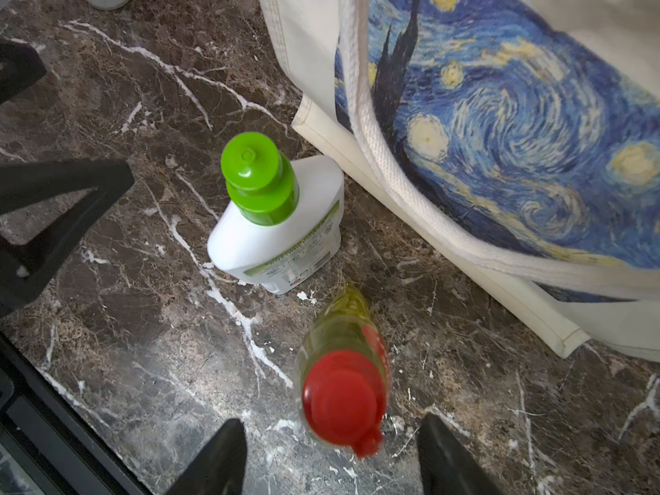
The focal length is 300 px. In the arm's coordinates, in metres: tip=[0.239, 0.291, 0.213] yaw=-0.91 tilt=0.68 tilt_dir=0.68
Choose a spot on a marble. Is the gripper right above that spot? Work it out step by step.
Marble: pixel (605, 437)
Where the gripper would land: (333, 432)
Error right in the image ≈ 0.254 m
Error up in the image ≈ -0.058 m
Image right, in the arm's axes = (cos(yaw), sin(yaw)) = (cos(-0.91), sin(-0.91)) = (0.614, -0.790)
Image up, in the arm's axes = (-sin(yaw), cos(yaw)) = (0.790, 0.614)
Move = error right · image right + error up · image up = 0.254 · (0.614, -0.790) + (-0.058) · (0.790, 0.614) = (0.110, -0.236) m
Goal = tip + move = (0.239, 0.291) + (0.110, -0.236) = (0.349, 0.055) m
Distance to move = √(0.110² + (-0.236)²) = 0.260 m
Lined up (within 0.02 m)? 0.260 ≥ 0.02, so no
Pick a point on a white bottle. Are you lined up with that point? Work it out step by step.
White bottle: pixel (275, 236)
Where the gripper would land: (333, 432)
Error right in the image ≈ -0.031 m
Error up in the image ≈ 0.075 m
Image right, in the arm's axes = (cos(yaw), sin(yaw)) = (cos(-0.91), sin(-0.91)) = (0.614, -0.790)
Image up, in the arm's axes = (-sin(yaw), cos(yaw)) = (0.790, 0.614)
Move = error right · image right + error up · image up = -0.031 · (0.614, -0.790) + 0.075 · (0.790, 0.614) = (0.040, 0.071) m
Goal = tip + move = (0.239, 0.291) + (0.040, 0.071) = (0.279, 0.362) m
Distance to move = √(0.040² + 0.071²) = 0.081 m
Lined up (within 0.02 m)? 0.081 ≥ 0.02, so no
